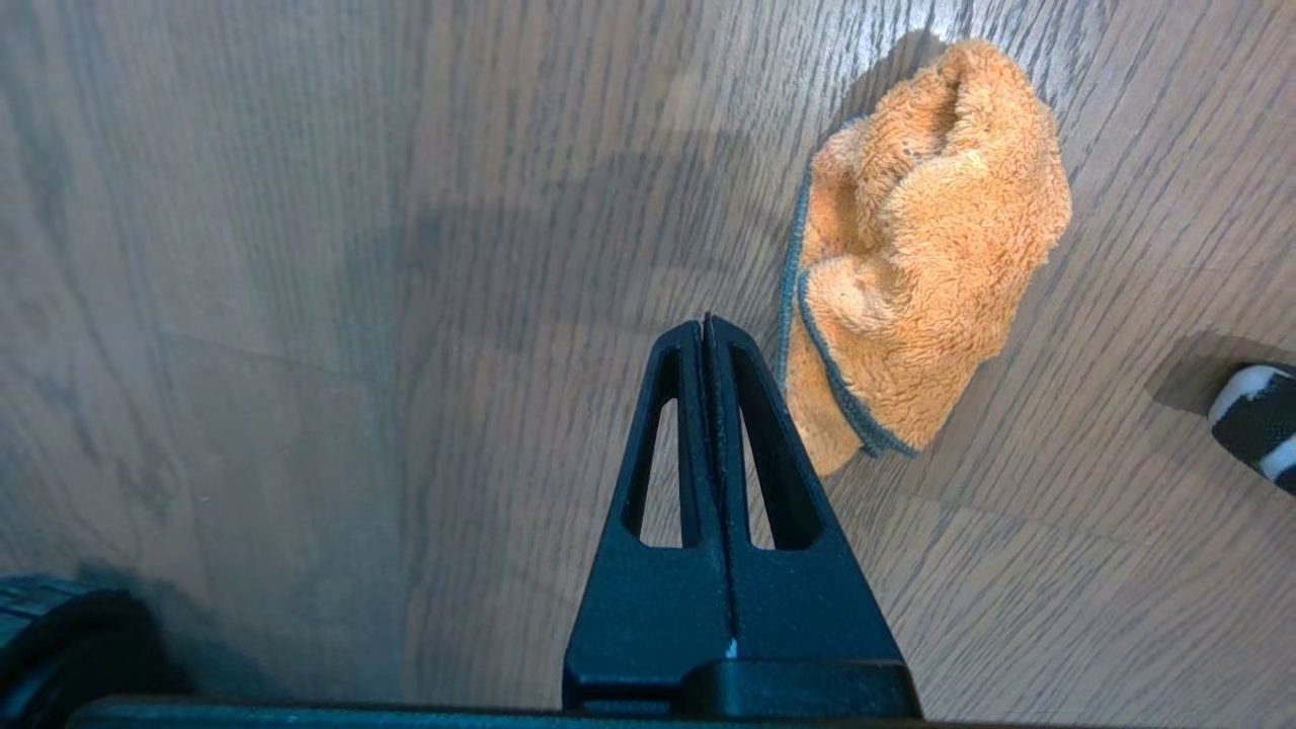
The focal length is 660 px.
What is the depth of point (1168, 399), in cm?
27.4
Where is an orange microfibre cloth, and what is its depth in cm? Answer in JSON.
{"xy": [934, 206], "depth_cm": 19.9}
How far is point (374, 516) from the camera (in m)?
0.363
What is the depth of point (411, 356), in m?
0.312
